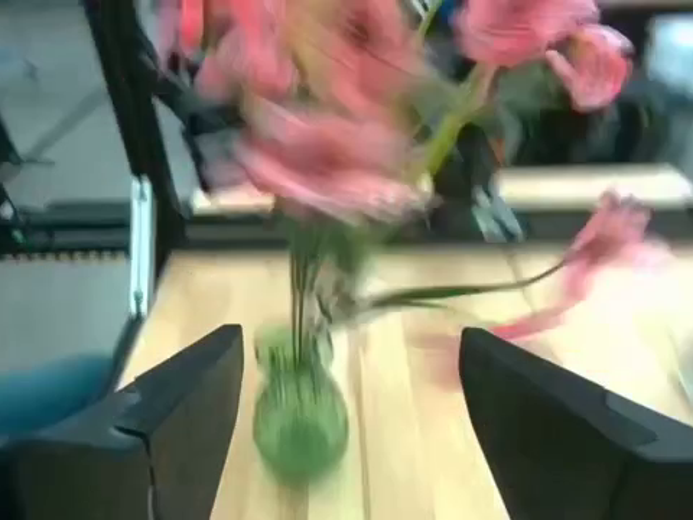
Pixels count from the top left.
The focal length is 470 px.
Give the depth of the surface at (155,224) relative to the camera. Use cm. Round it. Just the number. 53
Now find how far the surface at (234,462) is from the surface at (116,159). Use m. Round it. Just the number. 2.72
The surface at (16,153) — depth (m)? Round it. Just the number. 2.65
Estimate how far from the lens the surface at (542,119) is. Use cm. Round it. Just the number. 227
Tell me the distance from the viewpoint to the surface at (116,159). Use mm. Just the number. 2651
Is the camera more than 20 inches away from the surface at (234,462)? no
